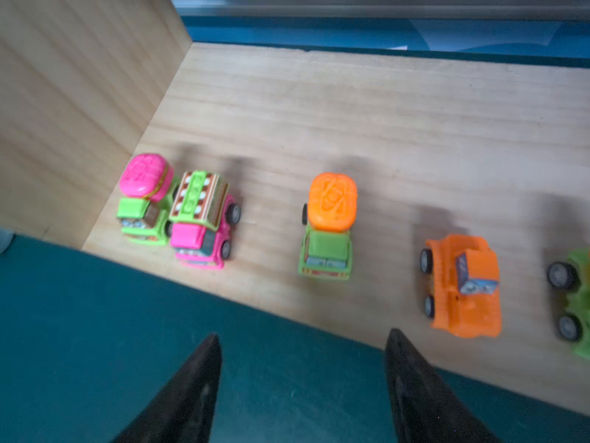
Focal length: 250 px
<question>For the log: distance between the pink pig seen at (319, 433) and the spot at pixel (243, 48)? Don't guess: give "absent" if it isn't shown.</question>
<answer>absent</answer>
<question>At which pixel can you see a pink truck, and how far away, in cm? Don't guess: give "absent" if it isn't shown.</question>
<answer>(203, 222), 14.0 centimeters</answer>
